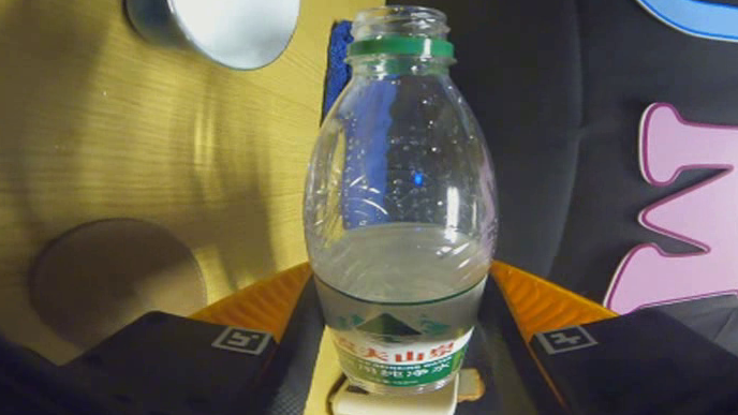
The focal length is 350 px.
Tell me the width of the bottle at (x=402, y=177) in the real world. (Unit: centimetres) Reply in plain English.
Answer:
It's about 6.0 centimeters across.
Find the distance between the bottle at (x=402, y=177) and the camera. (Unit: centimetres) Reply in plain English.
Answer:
I'd say 9.9 centimeters.
